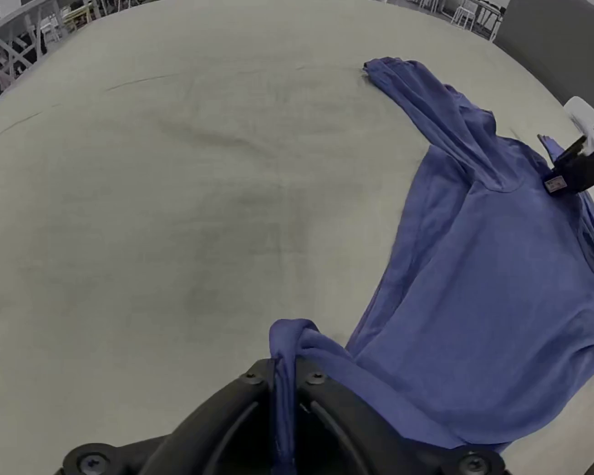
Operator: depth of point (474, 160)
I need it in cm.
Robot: Around 23.5 cm.
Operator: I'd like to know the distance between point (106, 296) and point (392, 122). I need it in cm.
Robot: Around 31.9 cm.
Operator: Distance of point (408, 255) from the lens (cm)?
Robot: Around 18.2 cm.
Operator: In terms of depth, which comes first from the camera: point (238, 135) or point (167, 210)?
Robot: Point (167, 210).
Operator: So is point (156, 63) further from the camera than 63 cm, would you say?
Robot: No.
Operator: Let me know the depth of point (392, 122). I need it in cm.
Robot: Around 26.4 cm.
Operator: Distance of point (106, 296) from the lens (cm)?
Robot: Around 14.6 cm.
